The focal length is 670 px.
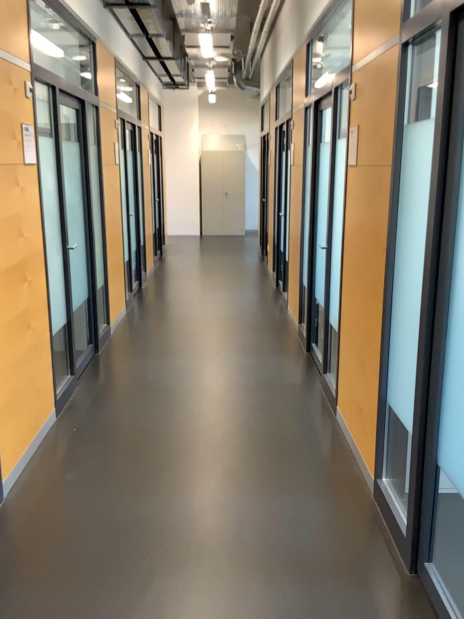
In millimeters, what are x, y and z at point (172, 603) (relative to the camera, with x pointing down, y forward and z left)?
(1075, 2433, 218)

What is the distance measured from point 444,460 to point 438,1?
1543 millimetres

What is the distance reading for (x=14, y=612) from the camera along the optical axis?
2.38 metres

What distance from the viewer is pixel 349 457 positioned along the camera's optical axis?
12.0 feet

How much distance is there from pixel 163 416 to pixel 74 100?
243 cm

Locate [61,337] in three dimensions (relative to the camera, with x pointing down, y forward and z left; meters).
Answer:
(0.19, 4.50, 1.14)

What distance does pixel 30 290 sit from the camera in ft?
11.9

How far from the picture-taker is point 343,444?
3.81m

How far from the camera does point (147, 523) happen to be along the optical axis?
2.98 meters

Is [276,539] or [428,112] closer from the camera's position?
[428,112]

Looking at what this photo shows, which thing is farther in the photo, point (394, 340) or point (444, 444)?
point (394, 340)

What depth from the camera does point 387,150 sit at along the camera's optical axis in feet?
9.61

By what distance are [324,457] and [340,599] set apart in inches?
48.9

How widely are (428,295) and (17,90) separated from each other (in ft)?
7.66

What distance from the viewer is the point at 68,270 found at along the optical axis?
4.71m

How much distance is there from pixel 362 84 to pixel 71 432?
2539 mm

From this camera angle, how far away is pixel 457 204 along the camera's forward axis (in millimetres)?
2304

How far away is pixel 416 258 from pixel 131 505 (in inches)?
67.5

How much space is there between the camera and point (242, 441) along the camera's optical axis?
12.6 ft

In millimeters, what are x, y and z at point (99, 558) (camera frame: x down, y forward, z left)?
(1015, 2713, 538)
